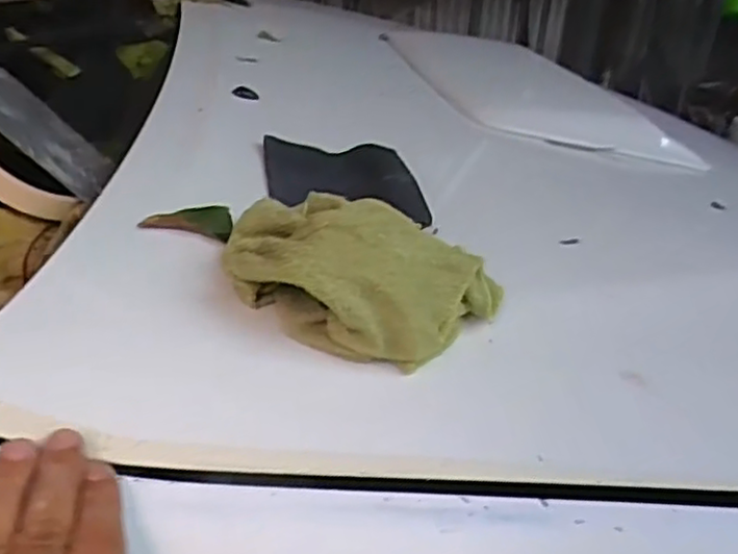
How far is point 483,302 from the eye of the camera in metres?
0.438

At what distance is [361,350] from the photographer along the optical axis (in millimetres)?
389

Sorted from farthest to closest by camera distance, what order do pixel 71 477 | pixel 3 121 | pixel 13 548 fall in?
pixel 3 121 → pixel 71 477 → pixel 13 548

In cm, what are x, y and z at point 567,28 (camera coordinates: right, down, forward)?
(72.0, -89.9, 268.1)

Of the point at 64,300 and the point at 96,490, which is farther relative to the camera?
the point at 64,300

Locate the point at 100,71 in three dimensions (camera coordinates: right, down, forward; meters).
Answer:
(-0.283, -0.216, 0.773)

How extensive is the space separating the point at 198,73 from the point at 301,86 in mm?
112

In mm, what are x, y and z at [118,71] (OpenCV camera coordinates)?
(-281, -230, 823)

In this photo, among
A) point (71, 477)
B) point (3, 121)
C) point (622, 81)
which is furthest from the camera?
point (622, 81)

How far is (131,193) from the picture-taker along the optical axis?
477 millimetres

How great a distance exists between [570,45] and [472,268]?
247.5 cm

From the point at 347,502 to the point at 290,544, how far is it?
0.099 ft

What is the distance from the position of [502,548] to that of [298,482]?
100 millimetres

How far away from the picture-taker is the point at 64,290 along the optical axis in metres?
0.379

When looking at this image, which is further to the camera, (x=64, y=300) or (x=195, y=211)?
(x=195, y=211)

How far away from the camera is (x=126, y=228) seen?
435mm

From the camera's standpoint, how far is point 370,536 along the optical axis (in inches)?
12.70

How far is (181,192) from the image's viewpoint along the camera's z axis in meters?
0.495

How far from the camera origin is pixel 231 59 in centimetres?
81.7

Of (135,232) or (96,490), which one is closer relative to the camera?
(96,490)

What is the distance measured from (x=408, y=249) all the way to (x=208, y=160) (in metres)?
0.208

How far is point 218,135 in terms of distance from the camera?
59.4cm

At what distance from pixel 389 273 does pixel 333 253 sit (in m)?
0.032
